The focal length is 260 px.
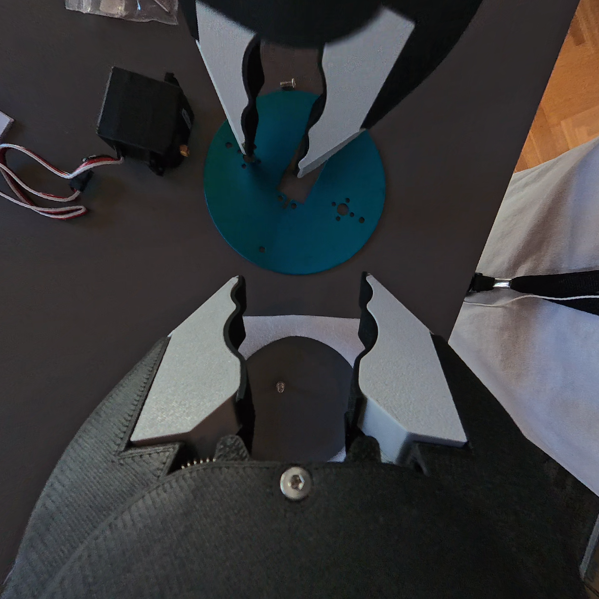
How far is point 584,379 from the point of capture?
0.615ft

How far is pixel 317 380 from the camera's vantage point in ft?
0.592

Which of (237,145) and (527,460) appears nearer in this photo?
(527,460)

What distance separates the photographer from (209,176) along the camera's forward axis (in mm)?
170

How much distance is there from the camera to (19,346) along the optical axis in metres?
0.165

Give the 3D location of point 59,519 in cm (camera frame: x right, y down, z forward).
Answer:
(-4.5, 4.1, 5.0)

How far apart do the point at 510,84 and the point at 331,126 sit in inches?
6.70

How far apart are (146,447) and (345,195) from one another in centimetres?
17.0

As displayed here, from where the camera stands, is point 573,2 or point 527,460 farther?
point 573,2

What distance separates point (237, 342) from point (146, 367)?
1.33 inches

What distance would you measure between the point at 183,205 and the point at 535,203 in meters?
0.303

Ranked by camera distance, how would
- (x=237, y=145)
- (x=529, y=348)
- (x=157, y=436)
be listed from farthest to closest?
(x=529, y=348)
(x=237, y=145)
(x=157, y=436)

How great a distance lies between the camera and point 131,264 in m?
0.169

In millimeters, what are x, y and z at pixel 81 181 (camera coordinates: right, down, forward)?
(-130, -71, 160)

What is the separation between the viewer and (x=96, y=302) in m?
0.168

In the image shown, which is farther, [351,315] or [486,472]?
[351,315]

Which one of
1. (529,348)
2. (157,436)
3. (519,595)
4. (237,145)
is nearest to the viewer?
(519,595)

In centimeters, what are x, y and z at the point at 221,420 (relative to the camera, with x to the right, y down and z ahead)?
(-2.0, 3.1, 6.9)

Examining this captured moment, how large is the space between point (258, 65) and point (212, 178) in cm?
6.8

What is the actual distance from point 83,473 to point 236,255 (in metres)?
0.135

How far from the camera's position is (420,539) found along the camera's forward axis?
43mm

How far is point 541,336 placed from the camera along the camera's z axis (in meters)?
0.212

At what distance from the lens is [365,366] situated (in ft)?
0.259
